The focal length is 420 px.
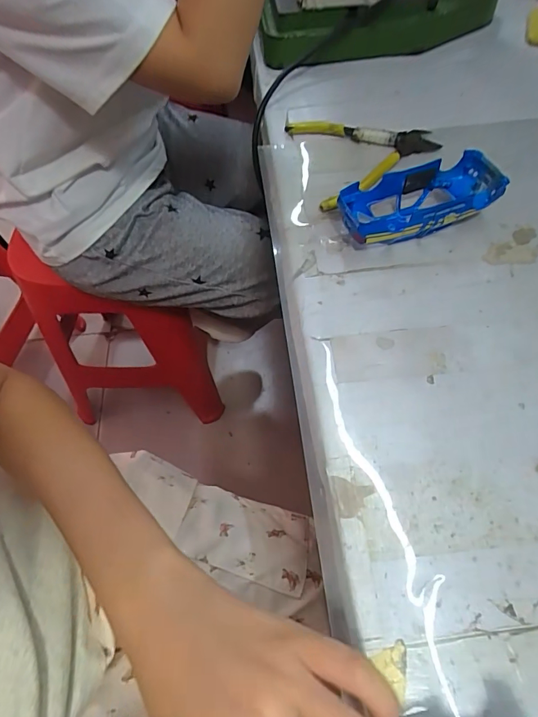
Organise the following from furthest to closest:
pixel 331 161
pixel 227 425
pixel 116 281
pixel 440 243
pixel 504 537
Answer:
pixel 227 425 → pixel 116 281 → pixel 331 161 → pixel 440 243 → pixel 504 537

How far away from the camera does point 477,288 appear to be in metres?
0.34

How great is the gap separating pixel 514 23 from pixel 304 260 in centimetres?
54.7

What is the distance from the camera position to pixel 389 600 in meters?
0.23

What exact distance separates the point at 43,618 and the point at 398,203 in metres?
0.45

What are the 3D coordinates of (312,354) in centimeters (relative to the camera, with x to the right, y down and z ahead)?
(3.2, -0.3, 31.3)

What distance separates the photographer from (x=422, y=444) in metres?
0.27

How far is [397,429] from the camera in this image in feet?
0.91

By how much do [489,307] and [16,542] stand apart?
0.41 metres

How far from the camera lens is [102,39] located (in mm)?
366

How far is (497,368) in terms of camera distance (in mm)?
297

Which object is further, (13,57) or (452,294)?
(13,57)

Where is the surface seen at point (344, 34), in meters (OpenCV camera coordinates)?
(0.092, -0.399, 0.523)

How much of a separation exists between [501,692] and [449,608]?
0.04 metres

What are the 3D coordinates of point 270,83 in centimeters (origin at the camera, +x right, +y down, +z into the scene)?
(0.2, -33.4, 51.4)

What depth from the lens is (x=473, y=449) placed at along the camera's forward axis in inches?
10.55

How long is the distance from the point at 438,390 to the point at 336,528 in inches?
4.63

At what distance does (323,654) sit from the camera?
0.17m

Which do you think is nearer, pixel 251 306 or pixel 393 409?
pixel 393 409

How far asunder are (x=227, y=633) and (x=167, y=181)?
65.3cm

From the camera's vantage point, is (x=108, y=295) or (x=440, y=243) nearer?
(x=440, y=243)

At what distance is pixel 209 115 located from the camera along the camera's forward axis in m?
0.68

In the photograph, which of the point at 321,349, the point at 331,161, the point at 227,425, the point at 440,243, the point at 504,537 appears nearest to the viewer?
the point at 504,537
